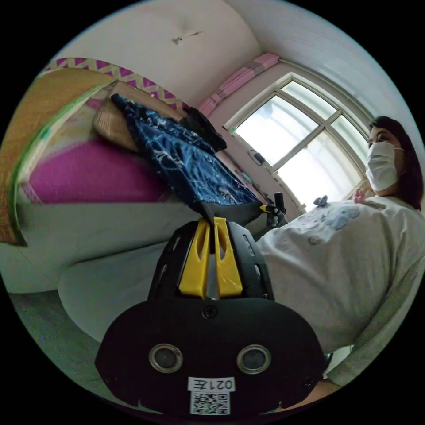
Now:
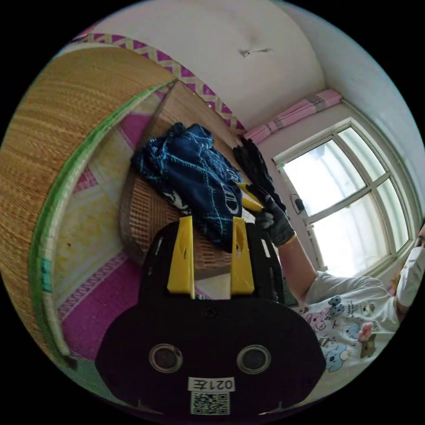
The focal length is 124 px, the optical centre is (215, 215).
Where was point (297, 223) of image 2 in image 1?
[261, 174]
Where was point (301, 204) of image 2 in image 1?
[261, 157]
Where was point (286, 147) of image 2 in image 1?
[233, 113]
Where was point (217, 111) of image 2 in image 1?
[161, 98]
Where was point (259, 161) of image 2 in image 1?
[202, 120]
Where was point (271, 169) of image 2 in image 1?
[224, 136]
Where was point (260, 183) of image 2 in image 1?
[209, 139]
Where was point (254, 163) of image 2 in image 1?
[199, 123]
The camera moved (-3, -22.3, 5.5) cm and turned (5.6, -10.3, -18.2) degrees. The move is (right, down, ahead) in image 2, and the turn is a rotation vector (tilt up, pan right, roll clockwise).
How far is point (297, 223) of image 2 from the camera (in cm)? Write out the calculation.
Same point in image 1: (261, 174)
Lens distortion: too large to triangulate
Depth by eye ~ 130.9 cm
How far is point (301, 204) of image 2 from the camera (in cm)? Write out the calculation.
Same point in image 1: (261, 157)
Lens distortion: too large to triangulate
Depth by eye ~ 131.4 cm
